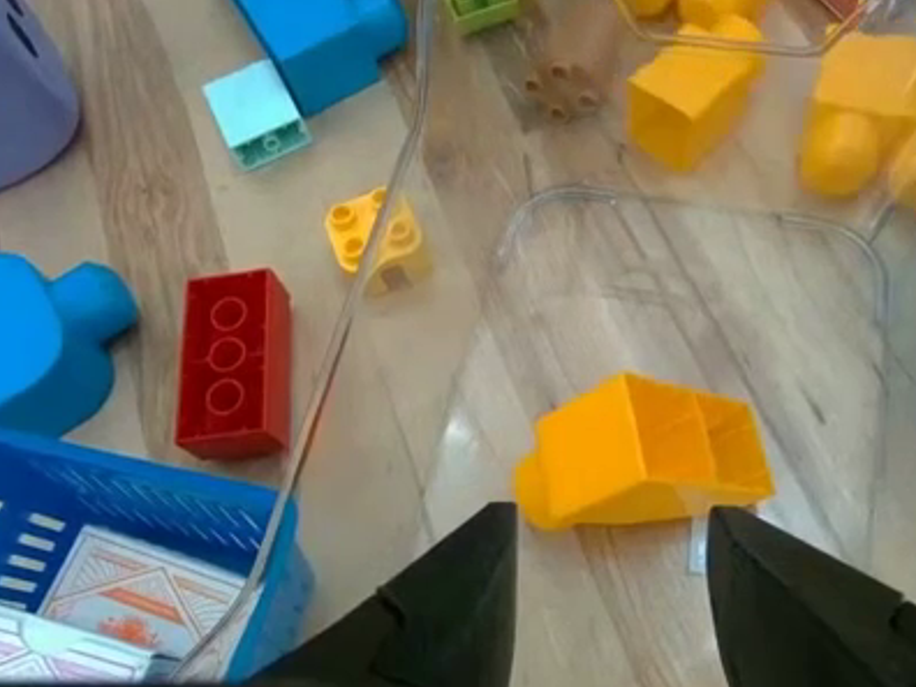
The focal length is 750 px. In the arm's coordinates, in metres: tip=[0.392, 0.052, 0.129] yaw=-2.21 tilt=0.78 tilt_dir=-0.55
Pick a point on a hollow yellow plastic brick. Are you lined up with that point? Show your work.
Hollow yellow plastic brick: pixel (648, 456)
Where the gripper would land if lowered vertically: (617, 646)
Gap right in the image ~ 0.009 m
Gap up in the image ~ 0.042 m
Image right, in the arm's axes = (cos(yaw), sin(yaw)) = (cos(-2.21), sin(-2.21)) = (-0.597, -0.803)
Image up, in the arm's axes = (-sin(yaw), cos(yaw)) = (0.803, -0.597)
Move = gap right * image right + gap up * image up = 0.009 * (-0.597, -0.803) + 0.042 * (0.803, -0.597) = (0.028, -0.032) m
New position = tip + move = (0.392, 0.052) + (0.028, -0.032) = (0.420, 0.020) m
Length of the move = sqrt(0.028**2 + (-0.032)**2) = 0.043 m
Lined up (within 0.02 m)? 0.043 >= 0.02, so no
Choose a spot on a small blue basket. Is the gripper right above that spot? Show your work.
Small blue basket: pixel (5, 493)
Where the gripper would land if lowered vertically: (617, 646)
Gap right in the image ~ -0.188 m
Gap up in the image ~ 0.041 m
Image right, in the arm's axes = (cos(yaw), sin(yaw)) = (cos(-2.21), sin(-2.21)) = (-0.597, -0.803)
Image up, in the arm's axes = (-sin(yaw), cos(yaw)) = (0.803, -0.597)
Move = gap right * image right + gap up * image up = -0.188 * (-0.597, -0.803) + 0.041 * (0.803, -0.597) = (0.145, 0.126) m
New position = tip + move = (0.392, 0.052) + (0.145, 0.126) = (0.537, 0.178) m
Length of the move = sqrt(0.145**2 + 0.126**2) = 0.192 m
Lined up (within 0.02 m)? 0.192 >= 0.02, so no
